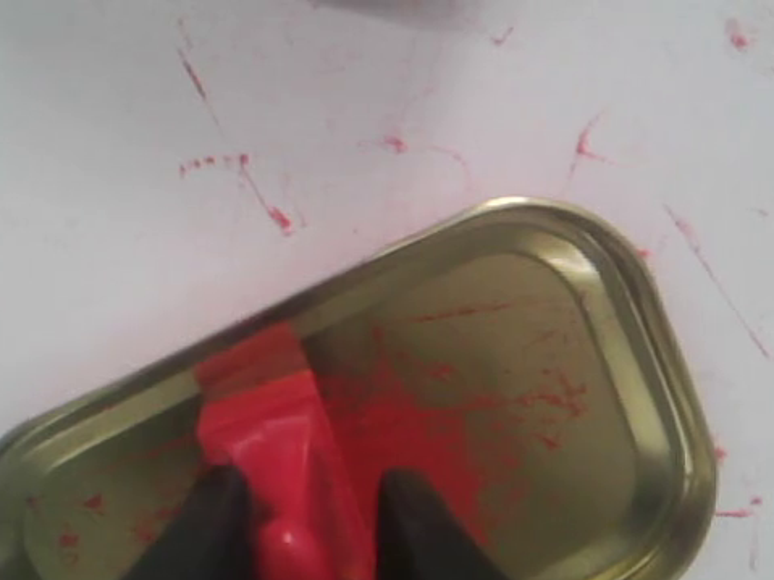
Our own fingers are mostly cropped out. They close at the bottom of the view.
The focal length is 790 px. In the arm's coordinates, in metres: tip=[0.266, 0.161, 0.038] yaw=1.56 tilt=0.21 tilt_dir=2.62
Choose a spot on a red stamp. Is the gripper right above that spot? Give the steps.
Red stamp: pixel (273, 437)
Going straight down, the gripper lands at: (307, 565)
Error right in the image ~ -0.004 m
Error up in the image ~ 0.017 m
Image right, in the arm's axes = (cos(yaw), sin(yaw)) = (cos(1.56), sin(1.56)) = (0.011, 1.000)
Image up, in the arm's axes = (-sin(yaw), cos(yaw)) = (-1.000, 0.011)
Move = error right * image right + error up * image up = -0.004 * (0.011, 1.000) + 0.017 * (-1.000, 0.011) = (-0.017, -0.004) m
Target = tip + move = (0.266, 0.161) + (-0.017, -0.004) = (0.249, 0.157) m
Length of the move = sqrt((-0.017)**2 + (-0.004)**2) = 0.017 m
Lined up (within 0.02 m)? 0.017 < 0.02, so yes
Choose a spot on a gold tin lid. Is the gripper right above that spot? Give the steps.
Gold tin lid: pixel (572, 370)
Going straight down, the gripper lands at: (307, 565)
Error right in the image ~ 0.057 m
Error up in the image ~ 0.023 m
Image right, in the arm's axes = (cos(yaw), sin(yaw)) = (cos(1.56), sin(1.56)) = (0.011, 1.000)
Image up, in the arm's axes = (-sin(yaw), cos(yaw)) = (-1.000, 0.011)
Move = error right * image right + error up * image up = 0.057 * (0.011, 1.000) + 0.023 * (-1.000, 0.011) = (-0.022, 0.057) m
Target = tip + move = (0.266, 0.161) + (-0.022, 0.057) = (0.244, 0.218) m
Length of the move = sqrt((-0.022)**2 + 0.057**2) = 0.061 m
Lined up (within 0.02 m)? 0.061 >= 0.02, so no
